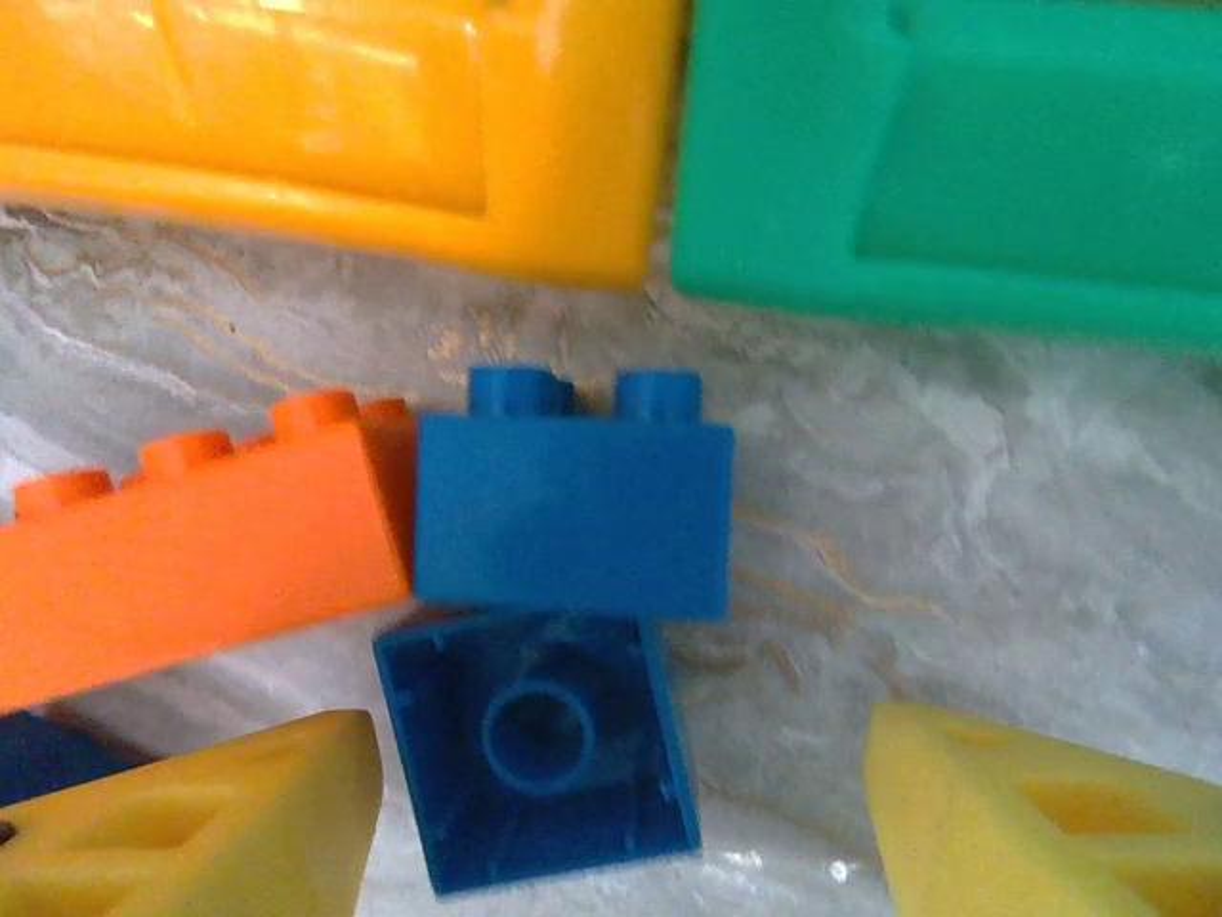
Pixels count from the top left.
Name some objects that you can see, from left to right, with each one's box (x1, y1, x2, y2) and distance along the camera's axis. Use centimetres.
- orange toy brick: [0, 392, 416, 713]; 7.6 cm
- orange toy brick: [0, 0, 682, 285]; 6.2 cm
- blue toy brick: [374, 613, 699, 894]; 9.2 cm
- blue toy brick: [414, 367, 733, 619]; 7.4 cm
- green plastic container: [672, 0, 1222, 350]; 5.7 cm

